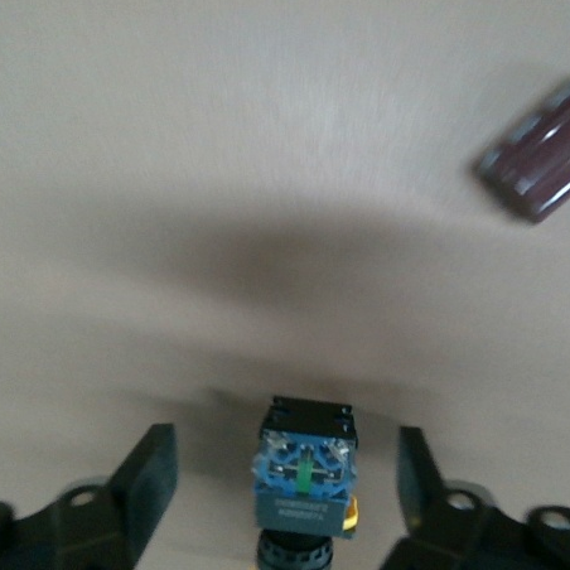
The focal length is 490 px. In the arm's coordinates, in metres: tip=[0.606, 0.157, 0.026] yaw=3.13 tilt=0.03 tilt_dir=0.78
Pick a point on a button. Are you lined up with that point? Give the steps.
Button: pixel (304, 469)
Spot straight below the gripper: (291, 440)
Gap right in the image ≈ 0.005 m
Gap up in the image ≈ -0.011 m
Image right, in the arm's axes = (cos(yaw), sin(yaw)) = (cos(3.13), sin(3.13)) = (-1.000, 0.012)
Image up, in the arm's axes = (-sin(yaw), cos(yaw)) = (-0.012, -1.000)
Move = gap right × image right + gap up × image up = 0.005 × (-1.000, 0.012) + (-0.011) × (-0.012, -1.000) = (-0.005, 0.011) m
New position = tip + move = (0.606, 0.157) + (-0.005, 0.011) = (0.601, 0.168) m
Distance to move = √((-0.005)² + 0.011²) = 0.012 m
Lined up (within 0.02 m)? 0.012 < 0.02, so yes
